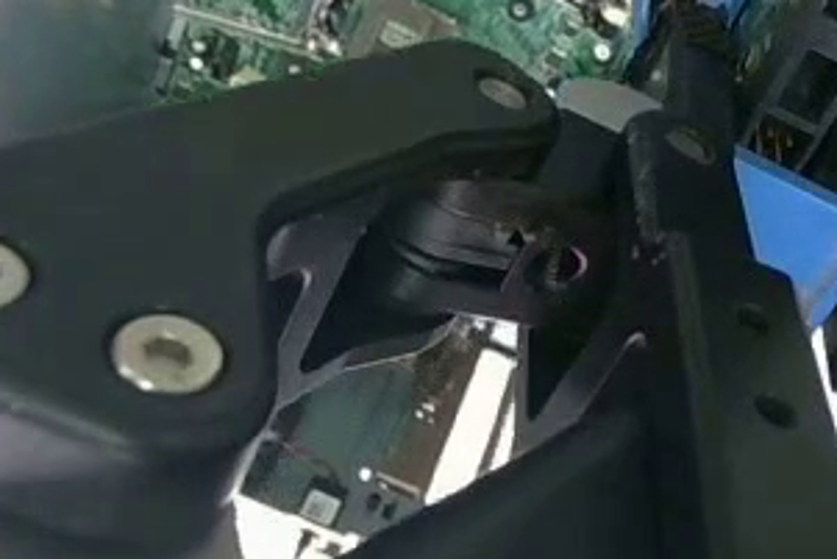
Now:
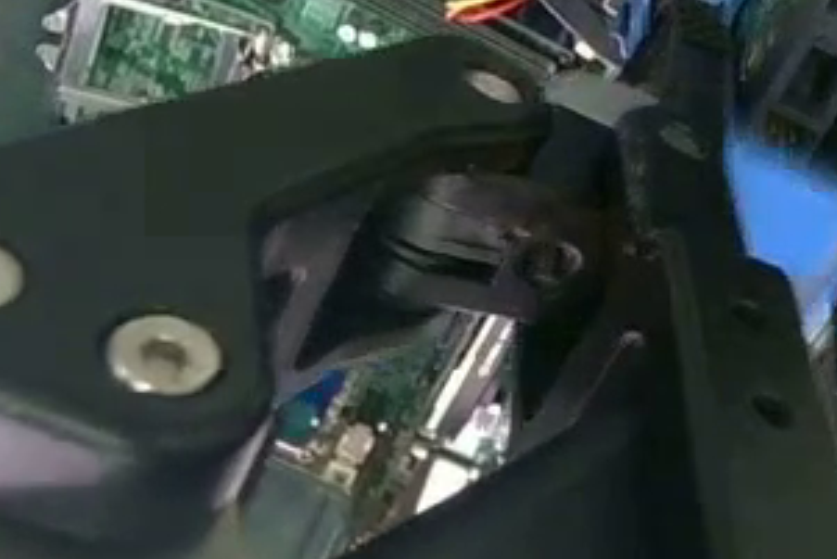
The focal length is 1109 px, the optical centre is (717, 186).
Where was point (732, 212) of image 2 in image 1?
on the gripper
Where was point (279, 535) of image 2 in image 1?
[354, 398]
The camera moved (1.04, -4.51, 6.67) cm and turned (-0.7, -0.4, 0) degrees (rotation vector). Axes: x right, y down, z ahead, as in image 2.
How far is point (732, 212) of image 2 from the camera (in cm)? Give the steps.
Match in image 1: it moves with the camera, so can't triangulate
Depth by eye: about 10.4 cm
